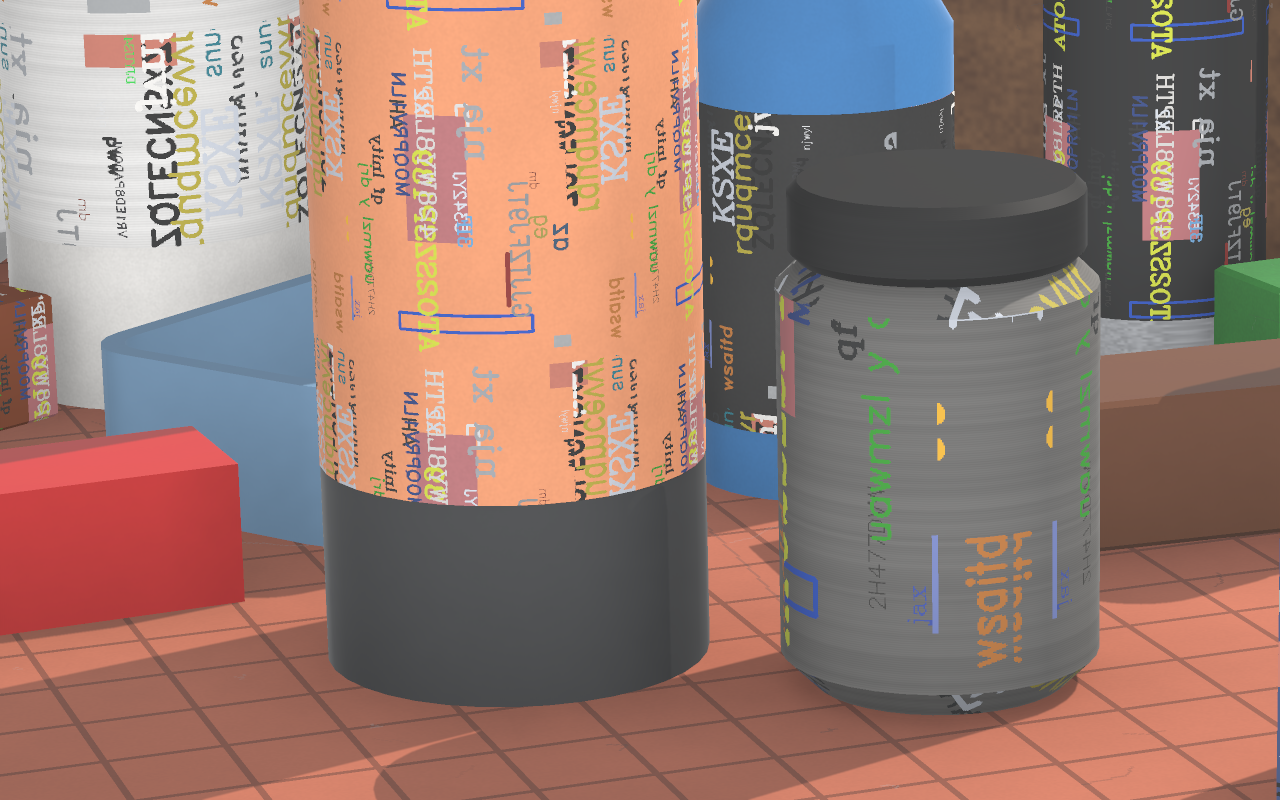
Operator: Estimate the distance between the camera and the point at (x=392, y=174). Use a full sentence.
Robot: Along the camera's viewing axis, the point at (x=392, y=174) is 83.6 cm out.
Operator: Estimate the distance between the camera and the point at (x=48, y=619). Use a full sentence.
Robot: Along the camera's viewing axis, the point at (x=48, y=619) is 91.2 cm out.
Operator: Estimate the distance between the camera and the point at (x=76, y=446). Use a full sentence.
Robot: Along the camera's viewing axis, the point at (x=76, y=446) is 93.6 cm out.
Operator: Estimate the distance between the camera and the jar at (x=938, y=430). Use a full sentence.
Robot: Along the camera's viewing axis, the jar at (x=938, y=430) is 82.7 cm out.
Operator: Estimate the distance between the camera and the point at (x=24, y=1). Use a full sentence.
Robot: Along the camera's viewing axis, the point at (x=24, y=1) is 106.3 cm out.
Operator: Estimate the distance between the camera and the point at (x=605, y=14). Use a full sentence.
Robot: Along the camera's viewing axis, the point at (x=605, y=14) is 83.0 cm out.
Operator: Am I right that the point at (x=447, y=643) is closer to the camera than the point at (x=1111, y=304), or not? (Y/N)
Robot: Y
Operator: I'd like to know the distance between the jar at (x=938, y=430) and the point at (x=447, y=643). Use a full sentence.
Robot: The distance from the jar at (x=938, y=430) to the point at (x=447, y=643) is 10.5 cm.
